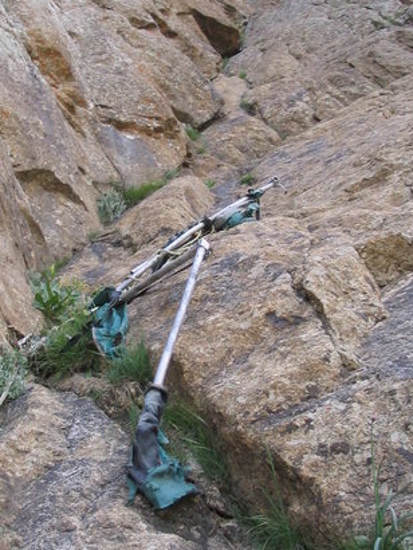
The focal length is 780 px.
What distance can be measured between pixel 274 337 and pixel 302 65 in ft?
39.0

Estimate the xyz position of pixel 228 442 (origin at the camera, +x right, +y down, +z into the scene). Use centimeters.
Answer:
(12, 95, 447)

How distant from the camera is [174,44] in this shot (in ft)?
52.4

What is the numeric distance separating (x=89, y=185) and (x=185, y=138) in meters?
2.90

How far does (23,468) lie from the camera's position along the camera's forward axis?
175 inches

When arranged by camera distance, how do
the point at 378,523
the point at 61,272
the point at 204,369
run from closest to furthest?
the point at 378,523, the point at 204,369, the point at 61,272

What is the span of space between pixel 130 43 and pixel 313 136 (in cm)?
405

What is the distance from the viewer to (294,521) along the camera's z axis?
3.99 m

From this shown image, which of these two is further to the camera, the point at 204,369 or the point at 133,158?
the point at 133,158

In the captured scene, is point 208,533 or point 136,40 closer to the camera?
point 208,533

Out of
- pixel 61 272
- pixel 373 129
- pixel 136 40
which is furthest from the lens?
pixel 136 40

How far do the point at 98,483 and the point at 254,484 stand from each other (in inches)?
34.0

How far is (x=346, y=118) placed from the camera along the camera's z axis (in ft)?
37.3

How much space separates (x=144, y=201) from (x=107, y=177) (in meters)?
1.04

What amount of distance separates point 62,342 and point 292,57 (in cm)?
1227

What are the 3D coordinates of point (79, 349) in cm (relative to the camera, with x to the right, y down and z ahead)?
(-93, 54, 566)

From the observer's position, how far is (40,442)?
4.69m

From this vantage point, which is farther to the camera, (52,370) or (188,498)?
(52,370)

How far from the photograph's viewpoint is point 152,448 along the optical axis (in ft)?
14.3

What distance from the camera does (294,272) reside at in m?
5.53

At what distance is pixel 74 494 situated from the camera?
4262 millimetres

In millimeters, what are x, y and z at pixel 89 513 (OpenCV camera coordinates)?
(-617, 1249, 4112)

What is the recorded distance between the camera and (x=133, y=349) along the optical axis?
5.39 m
